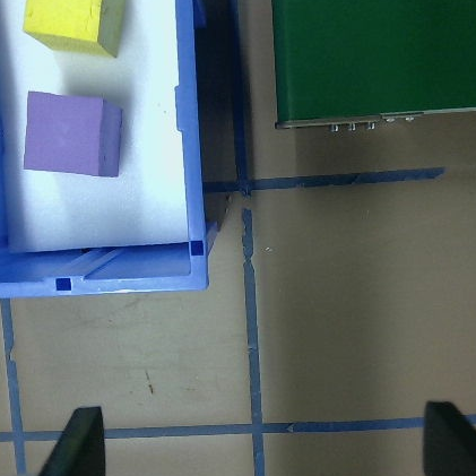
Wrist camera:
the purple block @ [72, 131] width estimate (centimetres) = 7.9
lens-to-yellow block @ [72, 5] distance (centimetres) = 39.3
